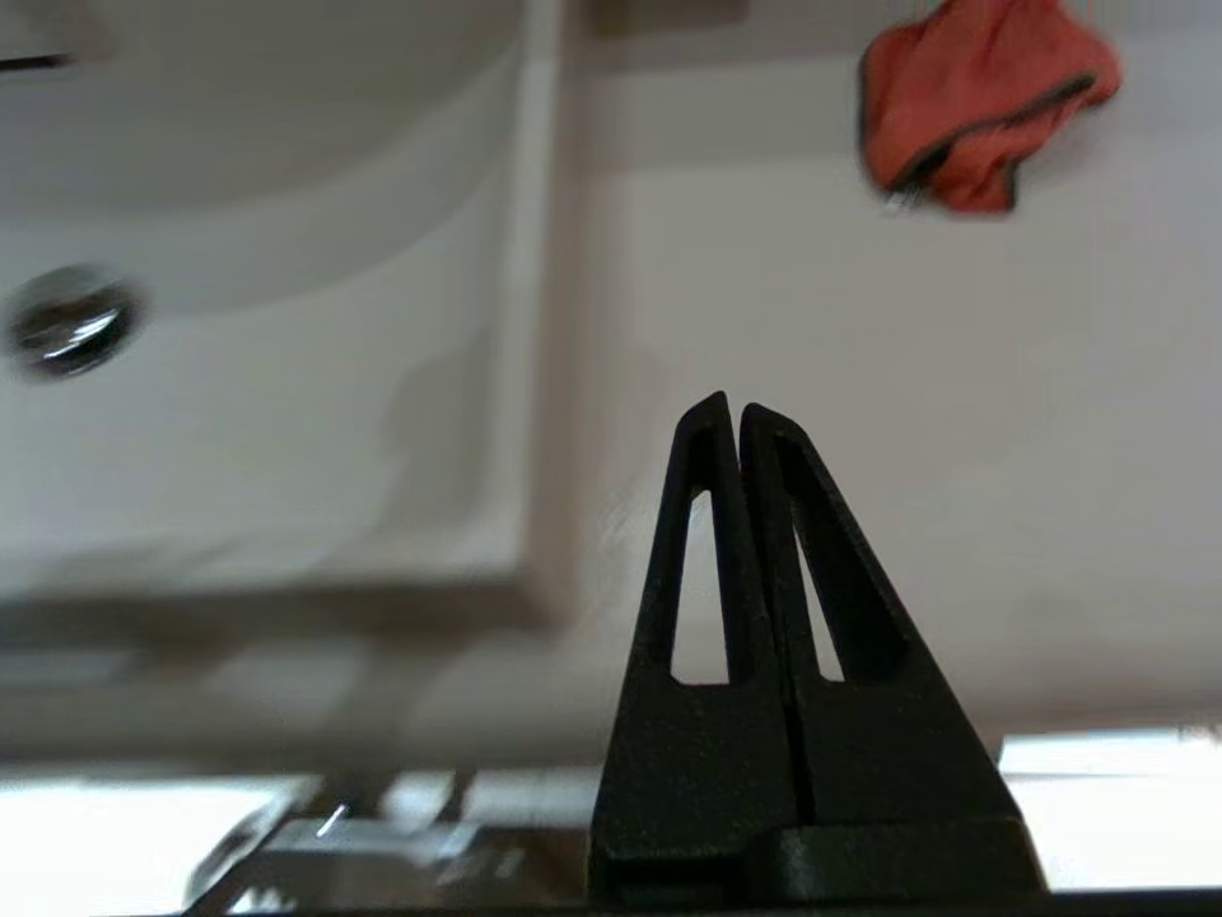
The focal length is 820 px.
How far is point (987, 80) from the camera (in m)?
0.356
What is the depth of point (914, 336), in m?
0.349
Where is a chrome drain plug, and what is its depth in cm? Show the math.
Location: (71, 310)
Edges: (9, 350), (133, 288)
Span in the image = √((133 − 9)² + (350 − 288)²) = 139 px
Physical span ≈ 7.3 cm
Distance = focal length × physical span / span in the image = 820 × 7.3 / 139 = 43.1 cm
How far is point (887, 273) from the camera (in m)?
0.365
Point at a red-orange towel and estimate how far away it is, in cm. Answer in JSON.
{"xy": [982, 74], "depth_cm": 35.7}
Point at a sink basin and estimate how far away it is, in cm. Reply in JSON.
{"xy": [275, 154], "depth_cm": 47.1}
